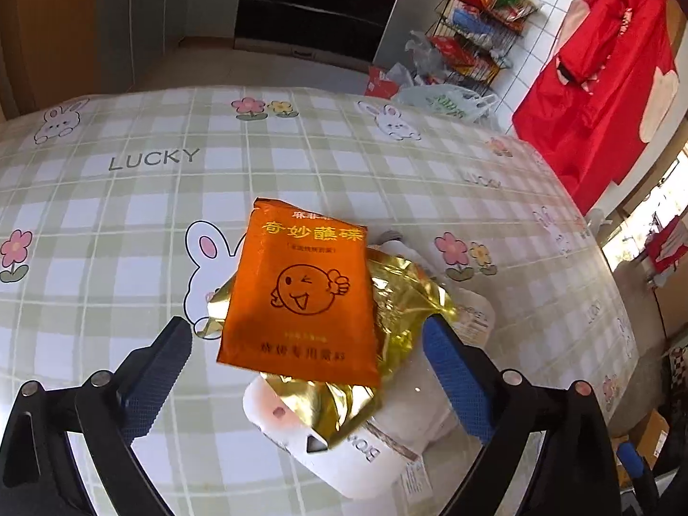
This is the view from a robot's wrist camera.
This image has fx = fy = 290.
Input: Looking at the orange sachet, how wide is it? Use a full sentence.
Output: From the image, the width of the orange sachet is estimated at 7.4 centimeters.
